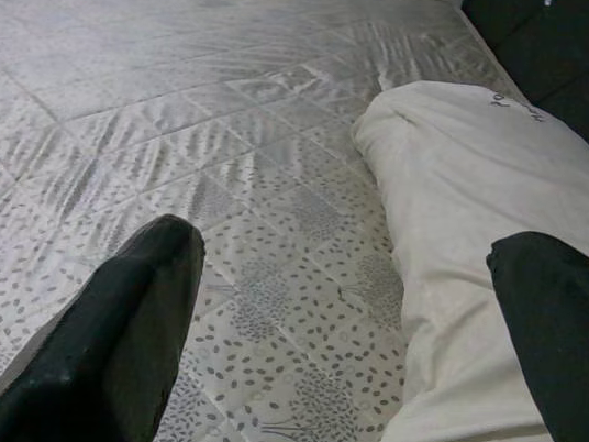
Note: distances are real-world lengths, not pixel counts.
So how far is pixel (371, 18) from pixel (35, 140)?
884 millimeters

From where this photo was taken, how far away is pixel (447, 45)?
1131 millimeters

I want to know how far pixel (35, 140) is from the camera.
647 millimeters

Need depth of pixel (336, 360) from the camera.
471 millimeters

